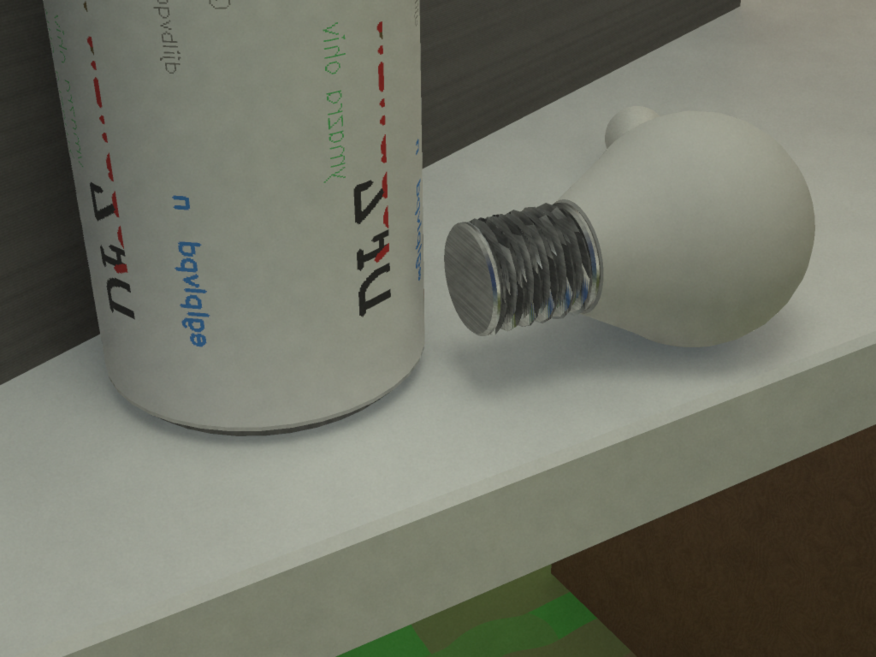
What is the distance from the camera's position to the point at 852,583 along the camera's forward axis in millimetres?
906

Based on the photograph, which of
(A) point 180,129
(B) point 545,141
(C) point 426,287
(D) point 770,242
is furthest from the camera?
(B) point 545,141

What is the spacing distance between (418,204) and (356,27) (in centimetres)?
4.8

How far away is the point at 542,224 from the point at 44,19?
11.5 centimetres

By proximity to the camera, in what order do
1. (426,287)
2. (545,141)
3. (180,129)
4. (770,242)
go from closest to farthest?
(180,129) < (770,242) < (426,287) < (545,141)

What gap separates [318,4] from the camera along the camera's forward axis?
0.21 metres

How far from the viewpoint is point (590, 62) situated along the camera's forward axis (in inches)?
17.91

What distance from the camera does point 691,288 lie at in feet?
0.82

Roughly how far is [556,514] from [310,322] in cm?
6.7

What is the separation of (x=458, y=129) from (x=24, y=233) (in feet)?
0.56

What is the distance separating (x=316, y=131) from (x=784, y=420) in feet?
0.44

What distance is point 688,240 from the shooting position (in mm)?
247

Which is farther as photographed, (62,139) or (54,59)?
(62,139)

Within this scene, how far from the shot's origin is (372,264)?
237mm

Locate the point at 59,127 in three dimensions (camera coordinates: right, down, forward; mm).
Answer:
(-84, -45, 261)

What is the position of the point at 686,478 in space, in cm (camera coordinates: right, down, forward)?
(5.7, 3.4, 26.7)

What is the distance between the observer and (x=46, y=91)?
25.5 cm

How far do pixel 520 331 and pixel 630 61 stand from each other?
0.23 meters

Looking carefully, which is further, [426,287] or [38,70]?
[426,287]

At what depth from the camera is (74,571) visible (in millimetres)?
212

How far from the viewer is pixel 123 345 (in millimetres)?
245

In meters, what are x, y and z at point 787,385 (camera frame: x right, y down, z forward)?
(0.081, 0.013, 0.273)
